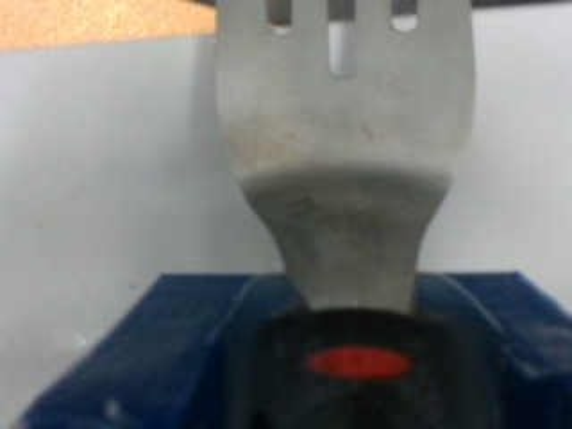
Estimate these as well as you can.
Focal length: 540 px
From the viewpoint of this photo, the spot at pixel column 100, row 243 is 117 mm away.
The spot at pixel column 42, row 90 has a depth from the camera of 124 mm.
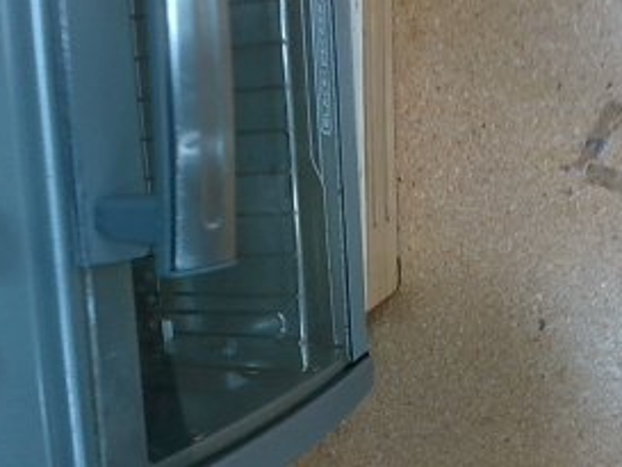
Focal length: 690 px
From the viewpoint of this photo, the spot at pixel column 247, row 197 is 302 mm away.
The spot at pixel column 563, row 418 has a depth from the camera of 396 mm.
